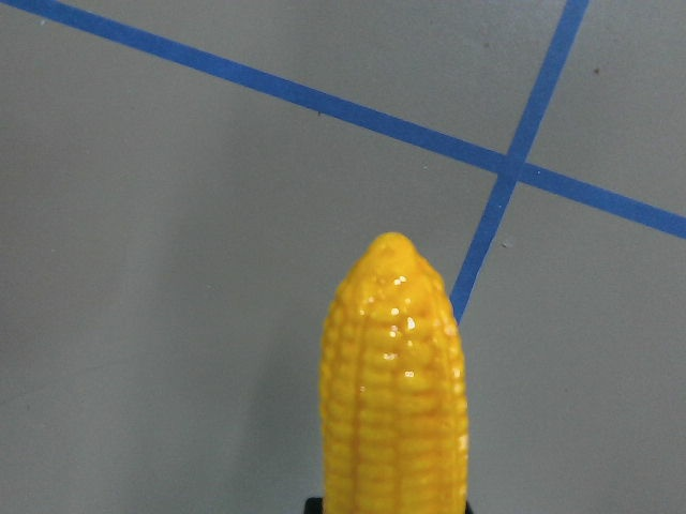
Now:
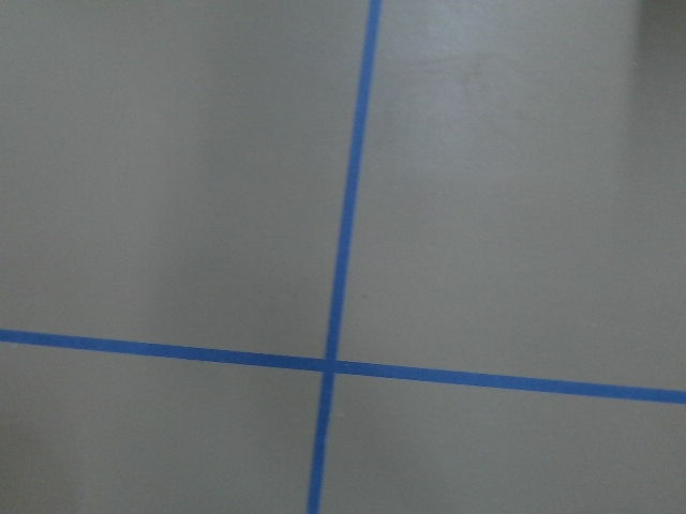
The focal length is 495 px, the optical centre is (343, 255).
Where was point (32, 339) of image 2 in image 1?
[123, 34]
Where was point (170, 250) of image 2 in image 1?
out of view
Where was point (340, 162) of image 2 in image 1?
out of view
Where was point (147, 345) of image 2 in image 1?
[289, 84]
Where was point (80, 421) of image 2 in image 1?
[172, 171]
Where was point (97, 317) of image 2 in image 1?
[223, 22]
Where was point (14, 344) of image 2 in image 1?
[96, 34]
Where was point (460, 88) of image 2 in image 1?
out of view
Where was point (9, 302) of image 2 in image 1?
out of view
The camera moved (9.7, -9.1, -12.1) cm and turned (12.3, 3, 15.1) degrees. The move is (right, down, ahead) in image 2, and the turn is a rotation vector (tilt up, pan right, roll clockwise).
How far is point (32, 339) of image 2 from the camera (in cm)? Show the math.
In image 1: (123, 34)
Lens distortion: small
Corrected for the turn = (123, 34) rotated by (-12.3, -3, -15.1) degrees = (70, 211)
Disparity in y = 211 - 339 = -128 px
Pixels from centre = 211 - 255 = -44 px
Depth = (focal length × move down - pixels from centre × move ahead) / disparity = (495 × (-9.1) - (-44) × (-12.1)) / (-128) = (-4504.5 - 532.4) / (-128) = -5036.9 / (-128) = 39.4 cm
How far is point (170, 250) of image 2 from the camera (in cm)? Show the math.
In image 1: out of view, so can't triangulate
Estimated depth ≈ 38.8 cm
